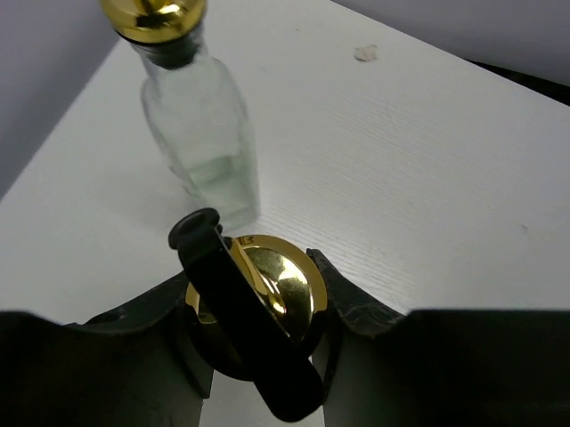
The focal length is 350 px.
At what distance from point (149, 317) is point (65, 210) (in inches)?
13.64

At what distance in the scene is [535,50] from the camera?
1.300 ft

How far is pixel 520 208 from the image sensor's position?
375 mm

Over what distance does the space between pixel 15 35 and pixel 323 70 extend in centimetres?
31.8

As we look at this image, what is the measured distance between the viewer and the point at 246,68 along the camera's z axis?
408mm

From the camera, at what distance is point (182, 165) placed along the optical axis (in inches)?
7.87

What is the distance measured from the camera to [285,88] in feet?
1.32

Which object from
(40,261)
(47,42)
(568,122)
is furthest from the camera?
(568,122)

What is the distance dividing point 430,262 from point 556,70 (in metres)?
0.29

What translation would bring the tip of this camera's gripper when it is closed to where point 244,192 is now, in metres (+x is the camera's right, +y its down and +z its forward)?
(-0.023, -0.037, 0.146)

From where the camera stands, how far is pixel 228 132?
191 millimetres

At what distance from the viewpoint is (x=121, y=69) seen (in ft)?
1.32

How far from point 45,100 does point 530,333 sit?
48.8 centimetres

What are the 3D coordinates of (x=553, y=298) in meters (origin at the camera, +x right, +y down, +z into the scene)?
(0.281, 0.083, 0.353)

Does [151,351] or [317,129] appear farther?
[317,129]

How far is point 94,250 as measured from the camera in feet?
1.16

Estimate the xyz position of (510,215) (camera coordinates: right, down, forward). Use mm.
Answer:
(251, -1, 373)

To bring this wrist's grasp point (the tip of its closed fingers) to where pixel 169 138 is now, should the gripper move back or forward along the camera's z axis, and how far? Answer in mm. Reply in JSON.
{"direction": "forward", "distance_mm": 31}

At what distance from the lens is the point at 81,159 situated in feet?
1.23

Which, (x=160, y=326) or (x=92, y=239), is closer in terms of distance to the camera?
(x=160, y=326)

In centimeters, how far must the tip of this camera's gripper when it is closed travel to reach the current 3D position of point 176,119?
8.0

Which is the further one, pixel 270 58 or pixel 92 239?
pixel 270 58

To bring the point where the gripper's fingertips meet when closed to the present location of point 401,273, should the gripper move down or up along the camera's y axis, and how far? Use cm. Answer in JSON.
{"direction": "down", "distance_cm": 4.1}

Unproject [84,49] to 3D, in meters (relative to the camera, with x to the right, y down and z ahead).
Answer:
(-0.233, -0.201, 0.414)

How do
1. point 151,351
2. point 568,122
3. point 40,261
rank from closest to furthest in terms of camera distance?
point 151,351
point 40,261
point 568,122

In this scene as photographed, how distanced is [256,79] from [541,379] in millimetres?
415

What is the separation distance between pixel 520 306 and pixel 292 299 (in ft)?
1.16
